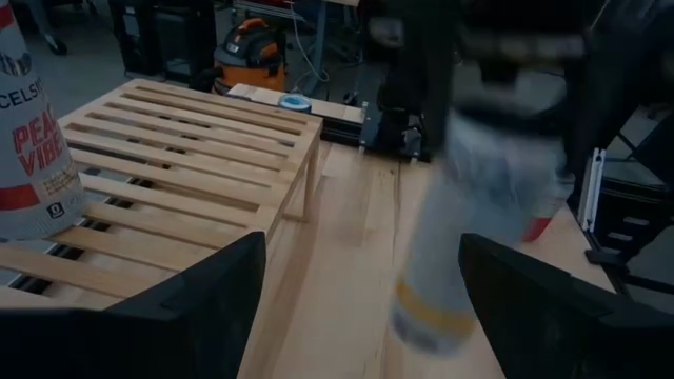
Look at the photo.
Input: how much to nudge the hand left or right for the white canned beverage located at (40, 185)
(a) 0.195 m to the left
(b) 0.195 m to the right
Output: a
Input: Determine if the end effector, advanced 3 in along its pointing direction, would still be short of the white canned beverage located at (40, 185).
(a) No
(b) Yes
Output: b
